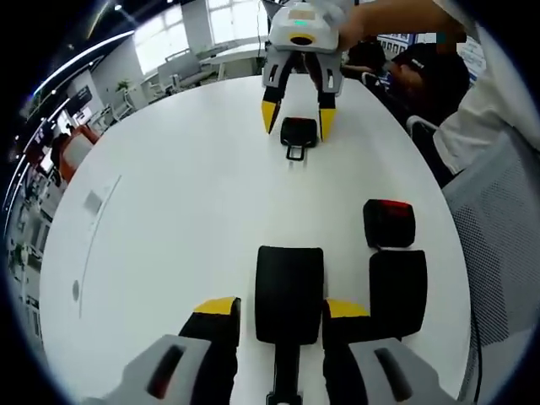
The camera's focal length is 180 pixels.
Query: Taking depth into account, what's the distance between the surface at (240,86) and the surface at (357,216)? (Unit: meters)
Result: 0.466
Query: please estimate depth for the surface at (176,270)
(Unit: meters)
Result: 0.150
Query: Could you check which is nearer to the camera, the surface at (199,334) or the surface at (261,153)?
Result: surface at (199,334)
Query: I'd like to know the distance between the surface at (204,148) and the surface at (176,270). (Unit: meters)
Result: 0.182
